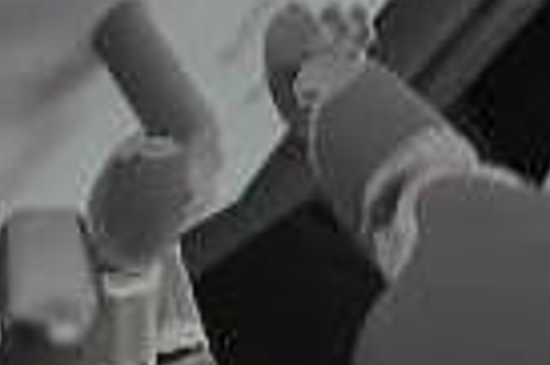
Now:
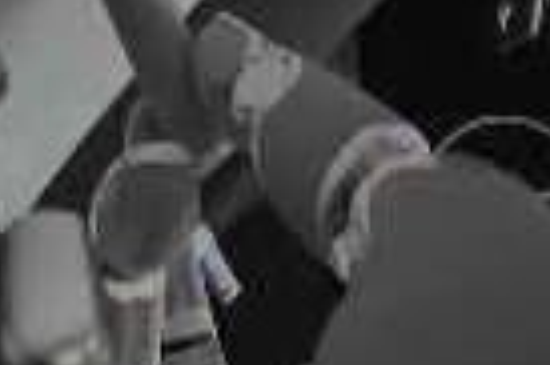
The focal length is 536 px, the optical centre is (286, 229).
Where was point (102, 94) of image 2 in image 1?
out of view
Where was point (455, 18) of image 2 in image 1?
out of view
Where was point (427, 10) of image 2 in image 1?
out of view
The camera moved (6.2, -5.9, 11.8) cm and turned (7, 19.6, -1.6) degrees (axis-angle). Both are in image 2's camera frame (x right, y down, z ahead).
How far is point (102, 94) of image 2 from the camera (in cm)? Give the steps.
Same point in image 1: out of view, so can't triangulate
Estimated depth ≈ 22.6 cm
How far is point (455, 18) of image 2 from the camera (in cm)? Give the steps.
Same point in image 1: out of view, so can't triangulate
Estimated depth ≈ 287.7 cm
